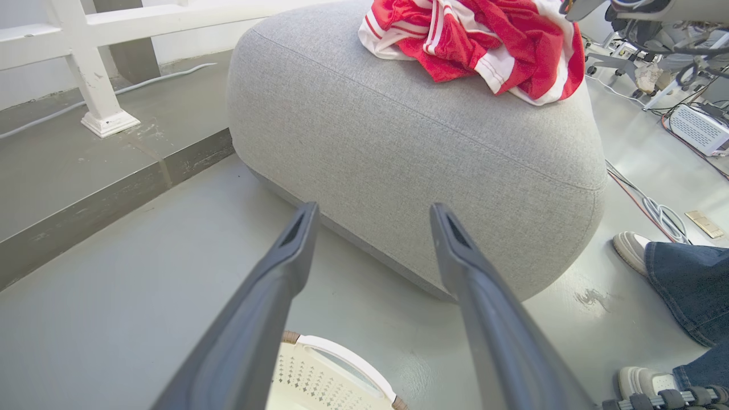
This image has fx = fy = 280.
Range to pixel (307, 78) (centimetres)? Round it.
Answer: Maybe 34 cm.
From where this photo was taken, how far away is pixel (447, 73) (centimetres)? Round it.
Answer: Its depth is about 31 cm.
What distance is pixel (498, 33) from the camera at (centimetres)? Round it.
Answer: Roughly 32 cm from the viewpoint.
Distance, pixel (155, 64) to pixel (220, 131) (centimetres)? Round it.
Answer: I'd say 31 cm.
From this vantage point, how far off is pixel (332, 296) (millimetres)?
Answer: Somewhere near 465 mm.
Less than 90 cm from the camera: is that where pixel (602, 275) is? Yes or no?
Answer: Yes
